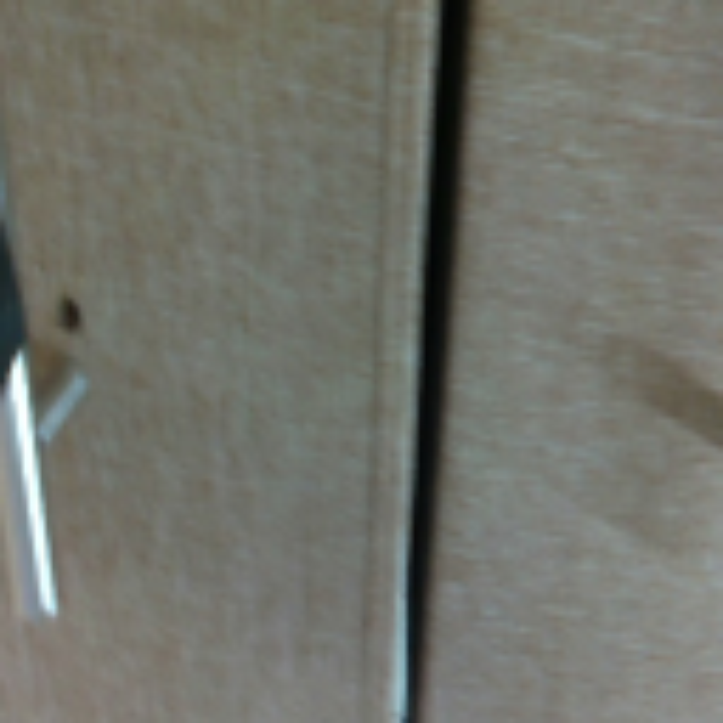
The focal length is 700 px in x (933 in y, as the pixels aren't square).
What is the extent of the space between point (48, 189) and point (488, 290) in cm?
11.9

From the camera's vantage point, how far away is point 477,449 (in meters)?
0.195

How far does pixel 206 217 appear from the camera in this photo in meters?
0.185

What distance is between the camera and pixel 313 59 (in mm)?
171

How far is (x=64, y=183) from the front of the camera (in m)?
0.187

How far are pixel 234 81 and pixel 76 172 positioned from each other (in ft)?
0.156

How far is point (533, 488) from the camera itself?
7.73 inches

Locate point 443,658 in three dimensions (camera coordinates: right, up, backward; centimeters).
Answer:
(2.5, -6.9, -21.8)

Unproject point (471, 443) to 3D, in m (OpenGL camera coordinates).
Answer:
(0.030, -0.018, -0.195)

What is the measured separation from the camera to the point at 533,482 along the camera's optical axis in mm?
196

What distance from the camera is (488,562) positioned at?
205 millimetres

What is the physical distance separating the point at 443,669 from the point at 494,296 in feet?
0.306

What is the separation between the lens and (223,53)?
173mm
